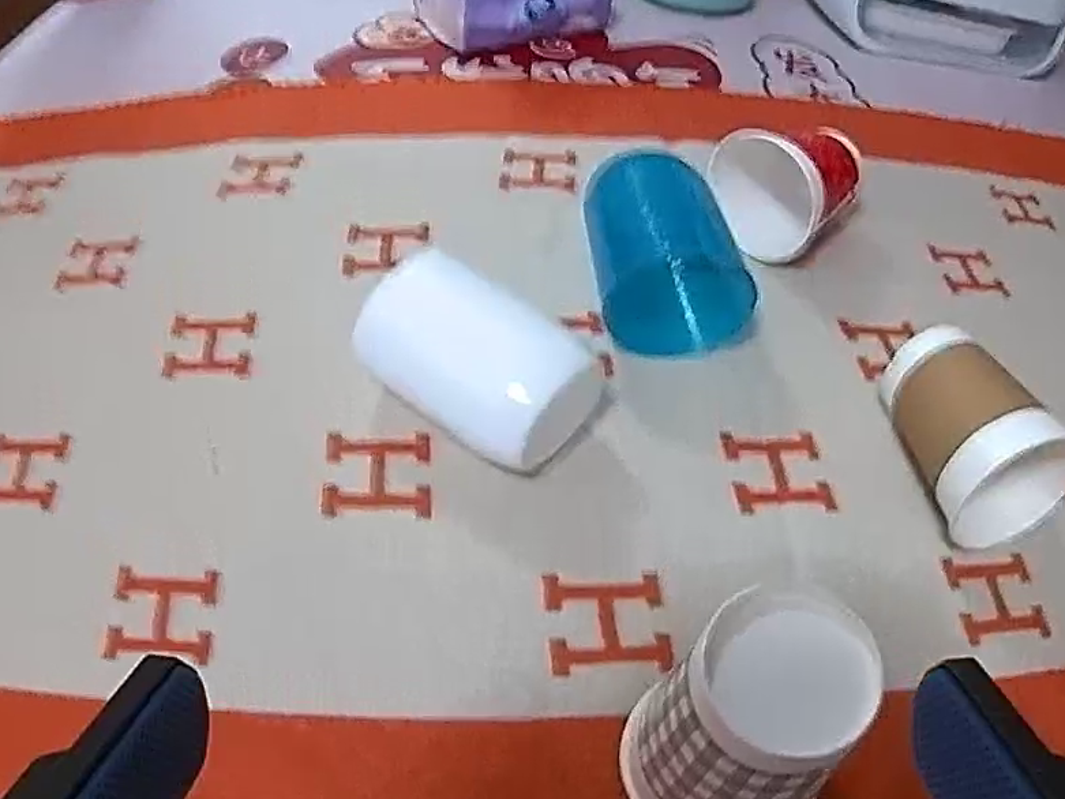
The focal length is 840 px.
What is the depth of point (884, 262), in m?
0.464
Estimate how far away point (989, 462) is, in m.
0.299
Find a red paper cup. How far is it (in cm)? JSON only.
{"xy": [787, 187], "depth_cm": 42.8}
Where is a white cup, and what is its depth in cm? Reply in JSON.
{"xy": [480, 364], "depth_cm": 32.6}
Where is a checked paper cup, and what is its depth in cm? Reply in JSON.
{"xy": [753, 726], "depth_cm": 20.6}
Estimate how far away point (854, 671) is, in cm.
21.4
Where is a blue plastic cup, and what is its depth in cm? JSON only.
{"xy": [671, 255], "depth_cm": 36.4}
